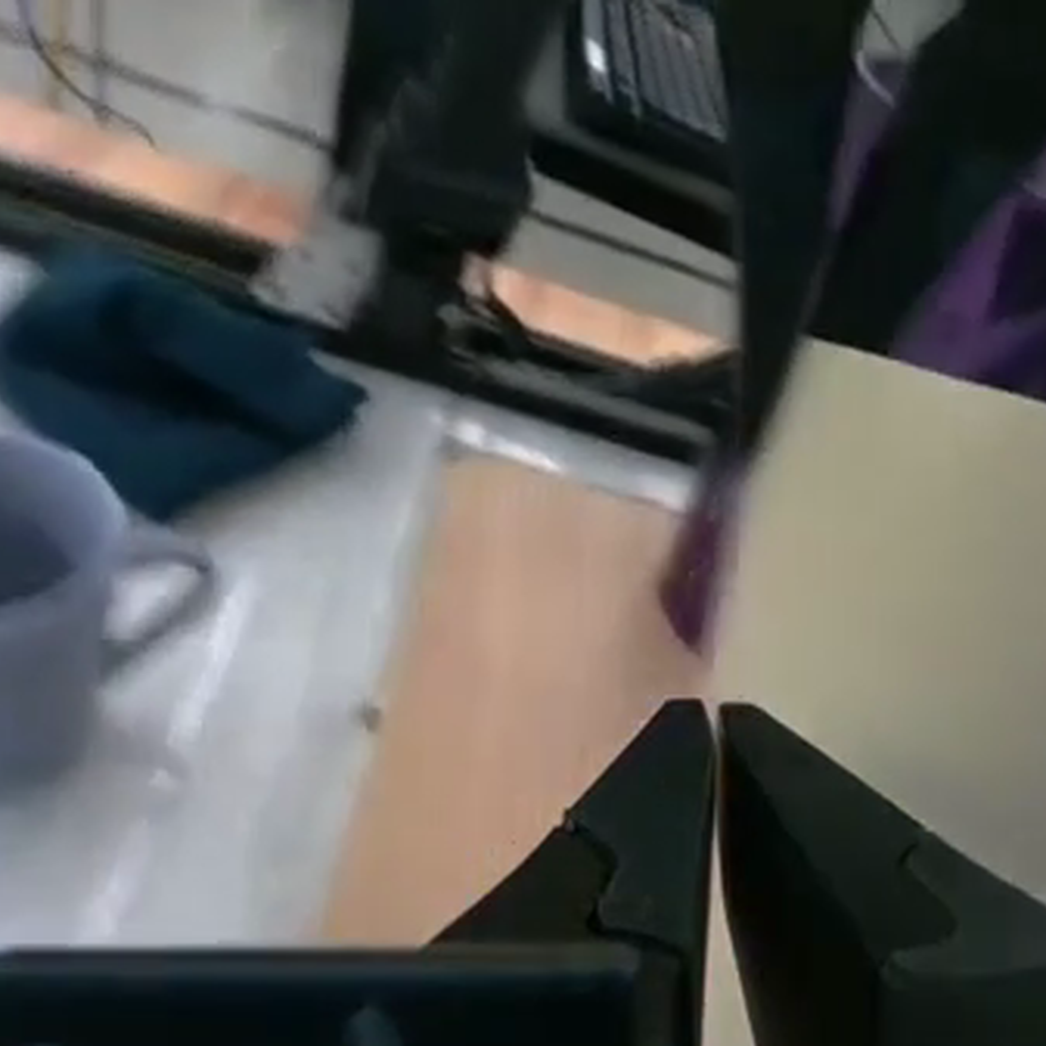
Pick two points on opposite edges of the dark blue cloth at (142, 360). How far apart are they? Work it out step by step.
Actual size ~ 13.6 cm
Edge pixels: (37, 279), (275, 464)
Size in pixels = sqrt((275 - 37)**2 + (464 - 279)**2) = 301 px
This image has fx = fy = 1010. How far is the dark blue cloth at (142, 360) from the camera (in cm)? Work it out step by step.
Distance from the camera = focal length * actual size / size in pixels = 1010 * 13.6 / 301 = 45.6 cm
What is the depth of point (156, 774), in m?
0.418
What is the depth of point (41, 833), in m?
0.382
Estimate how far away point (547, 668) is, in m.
0.284
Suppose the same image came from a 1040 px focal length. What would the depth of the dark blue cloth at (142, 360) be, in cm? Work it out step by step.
Distance from the camera = focal length * actual size / size in pixels = 1040 * 13.6 / 301 = 47.0 cm
